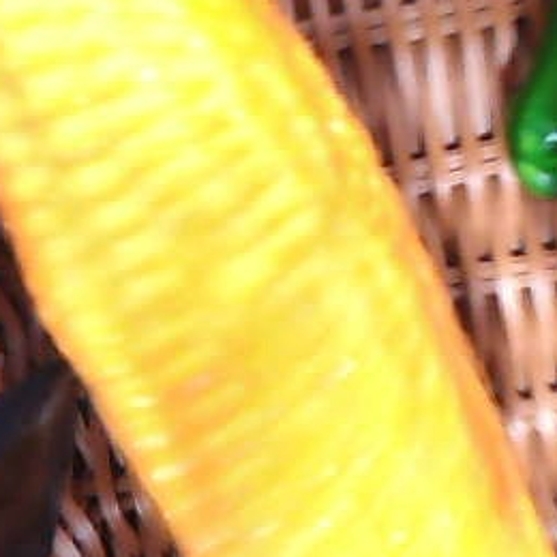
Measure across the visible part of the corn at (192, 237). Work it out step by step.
Real size ≈ 4.6 cm
Edges: (40, 314), (373, 147)
Apparent size = √((373 - 40)² + (314 - 147)²) = 373 px
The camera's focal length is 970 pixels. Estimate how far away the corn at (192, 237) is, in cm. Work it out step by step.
Distance = focal length · real size / apparent size = 970 · 4.6 / 373 = 12.0 cm
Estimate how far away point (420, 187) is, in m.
0.156
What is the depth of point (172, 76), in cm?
11.0
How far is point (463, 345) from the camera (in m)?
0.130
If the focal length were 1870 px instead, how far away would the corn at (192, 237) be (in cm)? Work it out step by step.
Distance = focal length · real size / apparent size = 1870 · 4.6 / 373 = 23.1 cm
